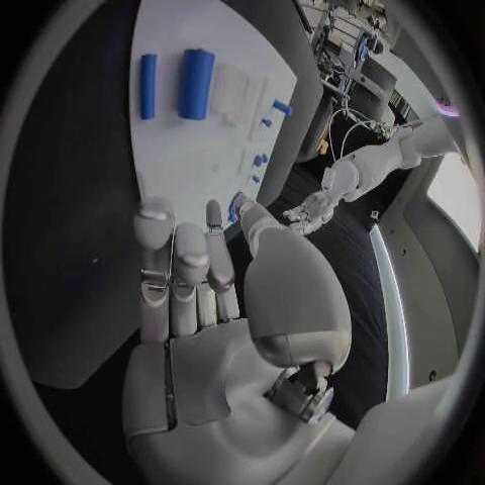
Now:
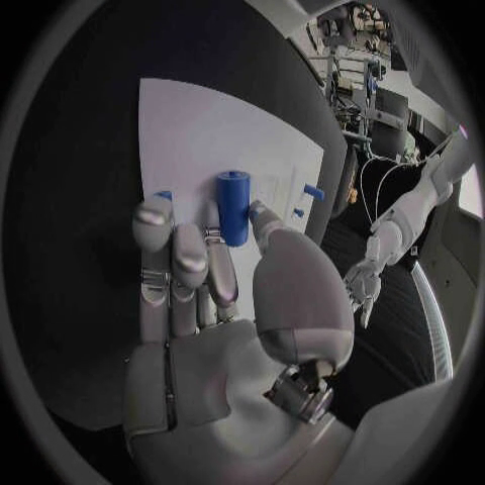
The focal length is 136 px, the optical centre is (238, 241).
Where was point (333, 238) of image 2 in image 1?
[299, 183]
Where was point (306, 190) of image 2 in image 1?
[276, 105]
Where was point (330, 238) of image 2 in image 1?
[296, 182]
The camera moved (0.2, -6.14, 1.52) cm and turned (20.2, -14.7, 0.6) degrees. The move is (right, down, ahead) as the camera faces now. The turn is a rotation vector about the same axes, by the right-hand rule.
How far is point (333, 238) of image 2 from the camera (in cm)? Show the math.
Match in image 1: (299, 183)
Lens distortion: too large to triangulate
Depth by eye ≈ 188.4 cm
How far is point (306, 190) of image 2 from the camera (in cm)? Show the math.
Match in image 1: (276, 105)
Lens distortion: too large to triangulate
Depth by eye ≈ 24.9 cm
